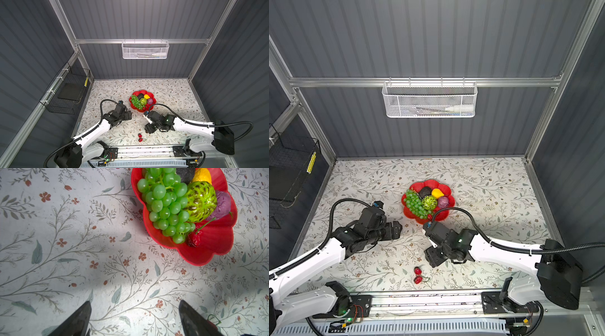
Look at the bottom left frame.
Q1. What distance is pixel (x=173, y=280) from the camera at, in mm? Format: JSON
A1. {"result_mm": 208}

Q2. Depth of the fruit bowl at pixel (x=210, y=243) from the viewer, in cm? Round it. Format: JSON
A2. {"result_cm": 22}

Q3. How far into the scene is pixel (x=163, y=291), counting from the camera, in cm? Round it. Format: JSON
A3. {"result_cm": 20}

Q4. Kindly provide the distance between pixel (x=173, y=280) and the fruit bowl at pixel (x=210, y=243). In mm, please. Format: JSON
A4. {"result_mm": 120}

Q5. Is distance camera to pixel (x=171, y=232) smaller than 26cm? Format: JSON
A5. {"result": true}

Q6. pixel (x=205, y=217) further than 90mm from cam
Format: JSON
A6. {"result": true}

